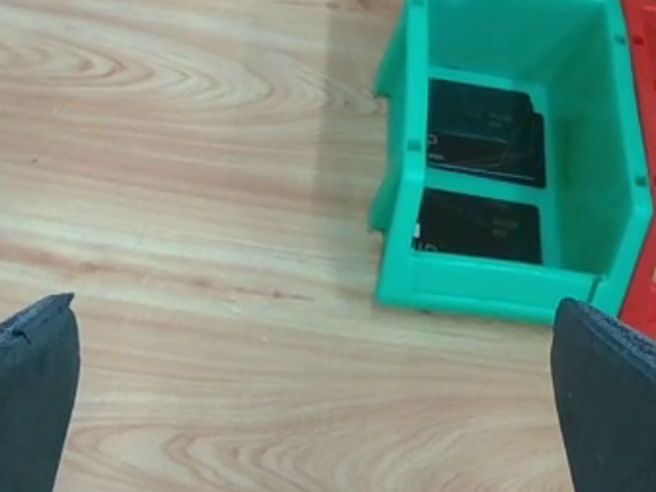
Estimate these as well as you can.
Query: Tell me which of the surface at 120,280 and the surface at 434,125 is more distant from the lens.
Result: the surface at 434,125
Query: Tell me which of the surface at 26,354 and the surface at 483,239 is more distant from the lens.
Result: the surface at 483,239
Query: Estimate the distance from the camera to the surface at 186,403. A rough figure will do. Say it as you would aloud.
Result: thirty-nine centimetres
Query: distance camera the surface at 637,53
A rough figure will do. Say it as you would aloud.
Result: forty-four centimetres
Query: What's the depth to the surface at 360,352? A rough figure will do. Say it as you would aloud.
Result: forty-two centimetres
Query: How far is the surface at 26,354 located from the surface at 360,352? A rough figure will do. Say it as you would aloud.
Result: thirty-one centimetres
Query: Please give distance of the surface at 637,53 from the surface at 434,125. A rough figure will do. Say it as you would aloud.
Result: eleven centimetres
